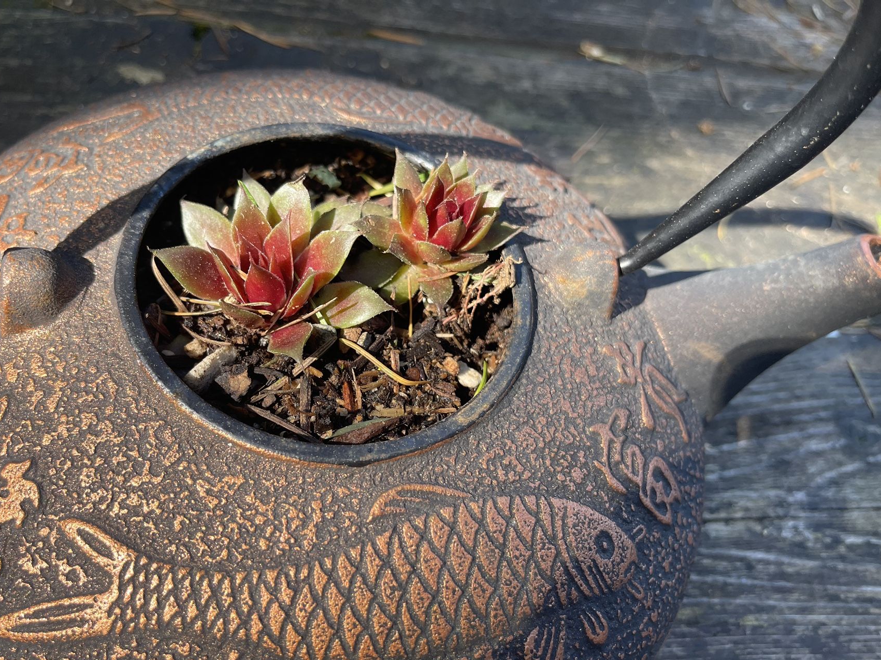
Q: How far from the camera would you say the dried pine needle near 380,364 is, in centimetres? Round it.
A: Around 22 centimeters.
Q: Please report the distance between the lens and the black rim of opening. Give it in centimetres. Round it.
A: Around 19 centimeters.
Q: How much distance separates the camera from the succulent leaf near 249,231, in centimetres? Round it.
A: Around 21 centimeters.
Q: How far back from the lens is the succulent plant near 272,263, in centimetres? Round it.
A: Around 21 centimeters.
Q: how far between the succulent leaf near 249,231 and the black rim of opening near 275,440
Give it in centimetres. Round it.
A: Around 4 centimeters.
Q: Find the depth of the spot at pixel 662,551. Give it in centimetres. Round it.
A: Around 21 centimeters.
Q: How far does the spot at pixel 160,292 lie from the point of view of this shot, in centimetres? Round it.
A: Around 23 centimeters.
